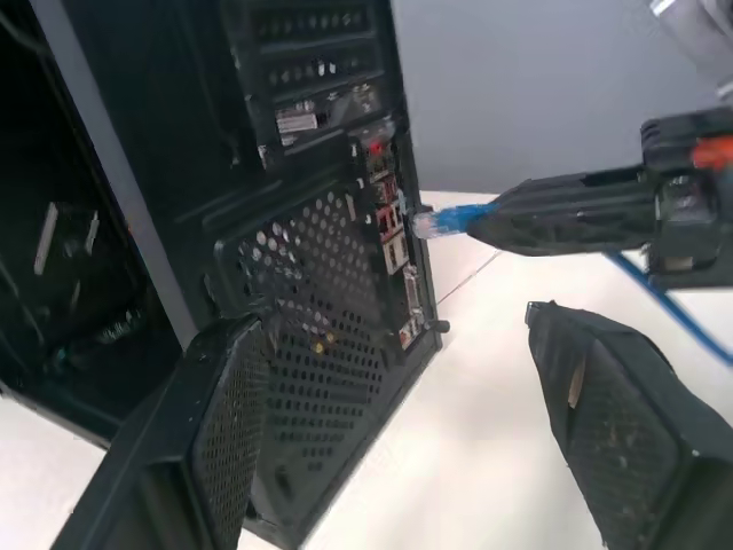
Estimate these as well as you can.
What is the depth value of the spot at (417, 393)? (Unit: centimeters) Round it.
32

Is the spot at (0, 409) further back in the scene than the spot at (679, 197)? True or false?
true

Based on this photo, what's the distance between the spot at (298, 476) and the spot at (284, 119)? (Unit: centimeters) Round it.
17

quick q: the spot at (298, 476) farther from cam than the spot at (284, 119)? True or false?
true

